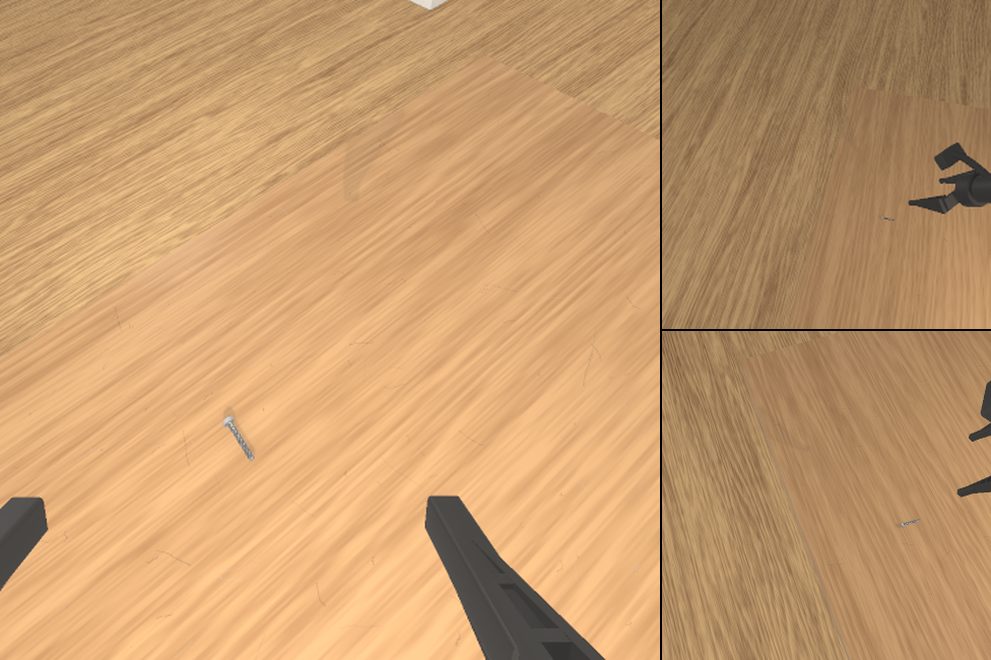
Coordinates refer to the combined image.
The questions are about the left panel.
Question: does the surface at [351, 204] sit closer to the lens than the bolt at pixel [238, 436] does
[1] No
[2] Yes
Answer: 1

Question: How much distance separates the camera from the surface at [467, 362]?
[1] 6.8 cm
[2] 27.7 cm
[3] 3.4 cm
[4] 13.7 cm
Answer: 2

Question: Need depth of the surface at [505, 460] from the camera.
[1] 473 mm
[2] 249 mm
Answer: 2

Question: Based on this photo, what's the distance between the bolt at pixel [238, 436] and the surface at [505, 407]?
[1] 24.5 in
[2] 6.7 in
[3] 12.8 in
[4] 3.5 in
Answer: 2

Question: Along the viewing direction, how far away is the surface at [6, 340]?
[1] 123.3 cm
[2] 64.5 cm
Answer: 1

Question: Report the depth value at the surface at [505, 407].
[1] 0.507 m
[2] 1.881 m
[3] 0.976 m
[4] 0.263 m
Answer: 4

